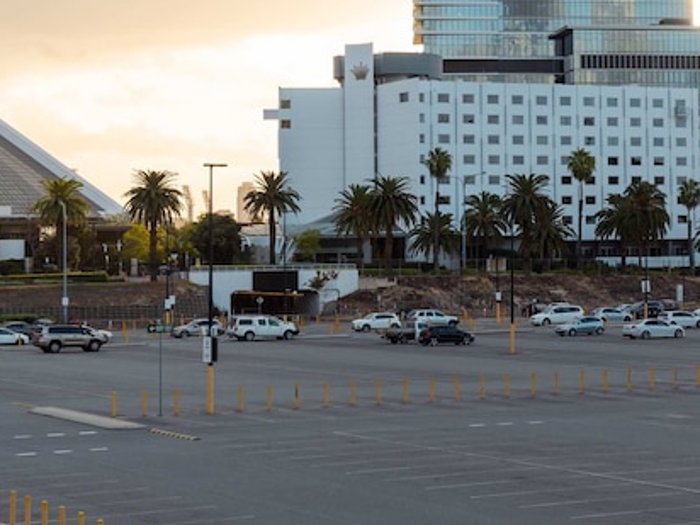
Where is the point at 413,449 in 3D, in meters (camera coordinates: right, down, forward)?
(1.75, 5.10, 40.68)

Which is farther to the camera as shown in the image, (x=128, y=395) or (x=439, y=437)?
(x=128, y=395)

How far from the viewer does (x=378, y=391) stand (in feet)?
180

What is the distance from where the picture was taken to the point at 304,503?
31.4 m

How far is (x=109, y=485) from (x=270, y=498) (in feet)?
15.3

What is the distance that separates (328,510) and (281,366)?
4480 centimetres

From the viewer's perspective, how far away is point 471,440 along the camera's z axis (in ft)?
140

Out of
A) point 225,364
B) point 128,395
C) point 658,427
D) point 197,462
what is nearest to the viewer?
point 197,462

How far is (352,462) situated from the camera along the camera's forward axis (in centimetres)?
3802

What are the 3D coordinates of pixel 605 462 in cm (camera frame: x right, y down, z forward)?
(648, 508, 3744)

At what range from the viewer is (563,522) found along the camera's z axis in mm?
28755

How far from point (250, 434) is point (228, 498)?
43.0ft

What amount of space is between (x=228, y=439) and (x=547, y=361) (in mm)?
33759

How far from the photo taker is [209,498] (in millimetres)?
32312

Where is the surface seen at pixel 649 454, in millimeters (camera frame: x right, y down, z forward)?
(7930, 5082, 38982)

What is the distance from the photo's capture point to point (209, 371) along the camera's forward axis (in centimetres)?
5312

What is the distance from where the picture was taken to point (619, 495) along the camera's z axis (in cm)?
3208

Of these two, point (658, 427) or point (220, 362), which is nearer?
point (658, 427)

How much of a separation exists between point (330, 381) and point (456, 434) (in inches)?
816

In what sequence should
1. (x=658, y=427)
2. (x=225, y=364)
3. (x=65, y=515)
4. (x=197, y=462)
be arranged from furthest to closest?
(x=225, y=364) > (x=658, y=427) > (x=197, y=462) > (x=65, y=515)

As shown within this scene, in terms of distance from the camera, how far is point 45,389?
62.9 meters

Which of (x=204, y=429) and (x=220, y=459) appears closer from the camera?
(x=220, y=459)

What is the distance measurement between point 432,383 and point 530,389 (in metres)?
5.68
